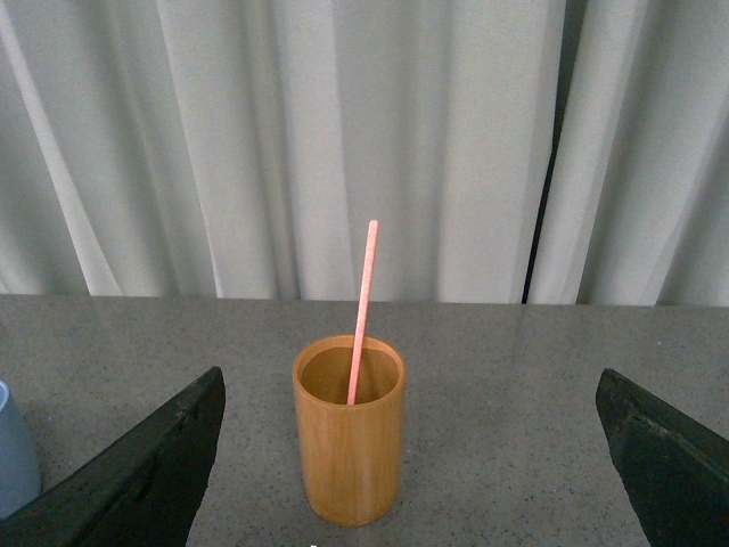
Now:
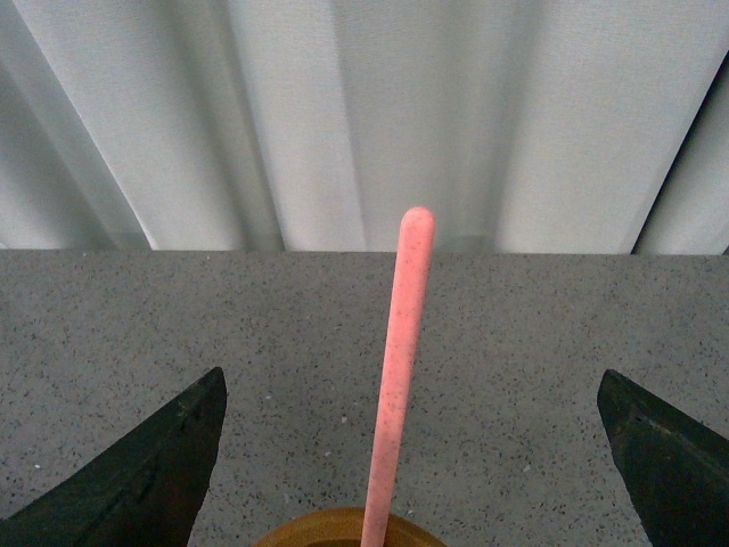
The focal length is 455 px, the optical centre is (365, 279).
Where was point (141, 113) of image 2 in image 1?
[236, 213]
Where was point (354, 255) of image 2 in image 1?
[348, 303]
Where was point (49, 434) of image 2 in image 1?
[167, 386]
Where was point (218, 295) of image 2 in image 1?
[263, 322]
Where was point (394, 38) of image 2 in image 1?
[374, 180]
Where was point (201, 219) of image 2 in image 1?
[254, 278]
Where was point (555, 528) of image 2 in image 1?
[456, 420]
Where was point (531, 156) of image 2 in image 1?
[449, 242]
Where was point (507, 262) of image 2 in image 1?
[442, 307]
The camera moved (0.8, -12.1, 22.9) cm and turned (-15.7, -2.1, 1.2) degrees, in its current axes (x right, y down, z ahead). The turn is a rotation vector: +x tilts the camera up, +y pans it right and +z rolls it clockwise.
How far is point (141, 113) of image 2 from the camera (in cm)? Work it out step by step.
Same point in image 1: (236, 213)
Lens distortion: small
Without the rotation = (236, 213) rotated by (15.7, 2.1, -1.2) degrees = (241, 81)
Disparity in x = 241 − 141 = 100 px
Pixels from centre = 241 − 365 = -124 px
Depth = (focal length × move right − pixels from centre × move ahead) ÷ disparity = (455 × 0.8 − (-124) × 22.9) ÷ 100 = (364 − (-2839.6)) ÷ 100 = 3203.6 ÷ 100 = 32.0 cm
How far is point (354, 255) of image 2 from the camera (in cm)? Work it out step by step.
Same point in image 1: (348, 303)
Lens distortion: small
Without the rotation = (348, 303) rotated by (15.7, 2.1, -1.2) degrees = (364, 177)
Disparity in y = 177 − 255 = -78 px
Pixels from centre = 177 − 279 = -102 px
Depth = (focal length × move down − pixels from centre × move ahead) ÷ disparity = (455 × (-12.1) − (-102) × 22.9) ÷ (-78) = (-5505.5 − (-2335.8)) ÷ (-78) = -3169.7 ÷ (-78) = 40.6 cm
